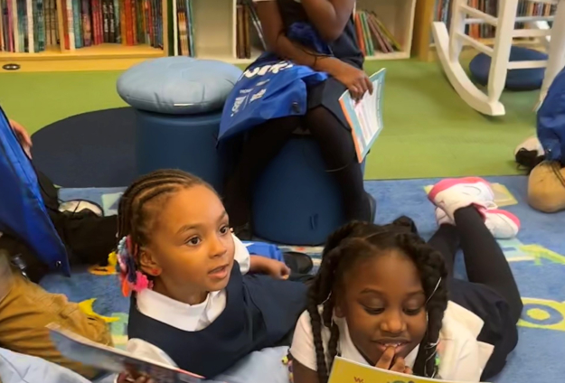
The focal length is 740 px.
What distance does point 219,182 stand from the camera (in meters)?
2.04

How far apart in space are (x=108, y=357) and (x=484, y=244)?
1005mm

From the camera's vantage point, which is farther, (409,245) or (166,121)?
(166,121)

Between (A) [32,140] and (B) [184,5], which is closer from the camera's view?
(A) [32,140]

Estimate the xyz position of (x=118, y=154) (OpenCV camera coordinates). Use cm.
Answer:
(-54, -12, 245)

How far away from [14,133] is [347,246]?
71cm

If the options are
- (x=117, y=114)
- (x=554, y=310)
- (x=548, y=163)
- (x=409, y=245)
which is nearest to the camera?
(x=409, y=245)

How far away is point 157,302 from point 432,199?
0.95 metres

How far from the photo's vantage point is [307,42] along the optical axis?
1980 mm

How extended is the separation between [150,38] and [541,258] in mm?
2063

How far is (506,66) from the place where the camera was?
274 cm

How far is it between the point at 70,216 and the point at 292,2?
82 cm

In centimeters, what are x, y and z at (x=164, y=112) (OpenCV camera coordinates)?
(-32, -21, 198)

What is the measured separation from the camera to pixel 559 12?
268 centimetres

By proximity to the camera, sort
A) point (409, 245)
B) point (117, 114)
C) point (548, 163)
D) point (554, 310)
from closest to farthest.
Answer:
point (409, 245) → point (554, 310) → point (548, 163) → point (117, 114)

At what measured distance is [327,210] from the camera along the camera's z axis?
193 cm

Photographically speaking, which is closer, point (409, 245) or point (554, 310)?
point (409, 245)

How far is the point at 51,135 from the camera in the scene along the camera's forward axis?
2565 millimetres

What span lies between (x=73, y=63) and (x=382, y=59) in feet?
4.61

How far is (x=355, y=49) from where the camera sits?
2059mm

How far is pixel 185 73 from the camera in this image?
6.73 ft

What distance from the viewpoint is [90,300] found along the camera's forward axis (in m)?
1.73

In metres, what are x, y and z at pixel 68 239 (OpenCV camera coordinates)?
(-0.53, 0.12, 1.82)
